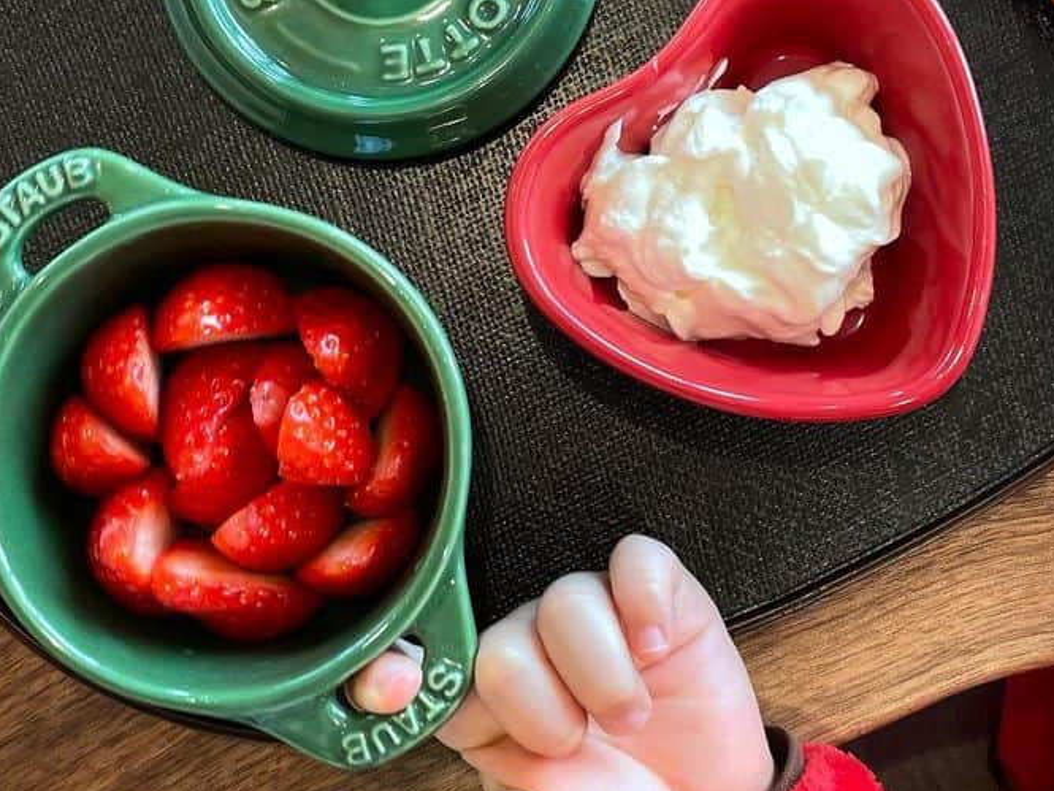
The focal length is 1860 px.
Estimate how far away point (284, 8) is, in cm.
43.3
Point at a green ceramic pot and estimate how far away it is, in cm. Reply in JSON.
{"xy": [59, 519], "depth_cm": 39.3}
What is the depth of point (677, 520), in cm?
43.9
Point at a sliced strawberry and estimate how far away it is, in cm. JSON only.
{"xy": [214, 435], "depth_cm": 39.3}
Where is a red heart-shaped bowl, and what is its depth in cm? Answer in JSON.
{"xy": [758, 49], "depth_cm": 43.6}
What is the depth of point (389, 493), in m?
0.393
